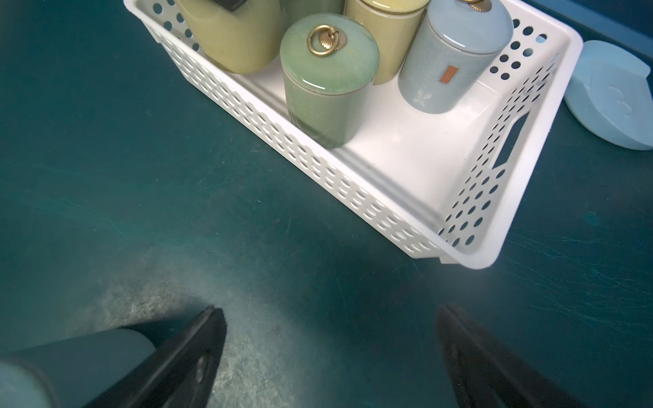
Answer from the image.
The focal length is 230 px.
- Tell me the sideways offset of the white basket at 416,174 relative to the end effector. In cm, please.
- Right 9.9 centimetres
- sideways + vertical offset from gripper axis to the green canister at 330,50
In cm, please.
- Right 0.1 centimetres / up 10.2 centimetres
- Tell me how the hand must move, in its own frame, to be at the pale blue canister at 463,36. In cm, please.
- Right 12.0 centimetres / up 11.5 centimetres / forward 17.8 centimetres
